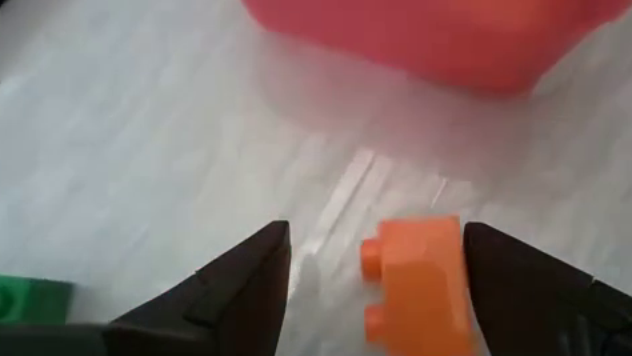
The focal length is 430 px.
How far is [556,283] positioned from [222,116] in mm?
114

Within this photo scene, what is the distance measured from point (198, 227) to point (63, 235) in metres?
0.045

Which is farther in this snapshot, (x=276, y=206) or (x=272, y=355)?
(x=276, y=206)

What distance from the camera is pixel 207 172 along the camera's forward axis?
0.474ft

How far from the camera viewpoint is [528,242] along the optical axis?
127 millimetres

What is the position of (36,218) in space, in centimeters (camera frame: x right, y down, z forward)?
(-9.3, 1.3, 14.5)

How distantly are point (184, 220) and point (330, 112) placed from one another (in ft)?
0.195

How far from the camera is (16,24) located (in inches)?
6.72

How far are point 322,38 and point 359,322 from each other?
9.3cm

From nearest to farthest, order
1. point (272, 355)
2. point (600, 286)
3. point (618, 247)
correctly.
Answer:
point (600, 286), point (272, 355), point (618, 247)

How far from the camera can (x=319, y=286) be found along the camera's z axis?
13.0 cm

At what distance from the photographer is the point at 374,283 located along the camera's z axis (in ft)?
0.421

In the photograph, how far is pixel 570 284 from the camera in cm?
7.0

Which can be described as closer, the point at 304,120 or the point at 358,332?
the point at 358,332

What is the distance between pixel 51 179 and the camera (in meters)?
0.149

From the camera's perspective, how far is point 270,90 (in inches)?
5.96

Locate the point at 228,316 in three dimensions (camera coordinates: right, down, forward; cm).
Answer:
(-1.3, 2.1, 6.6)
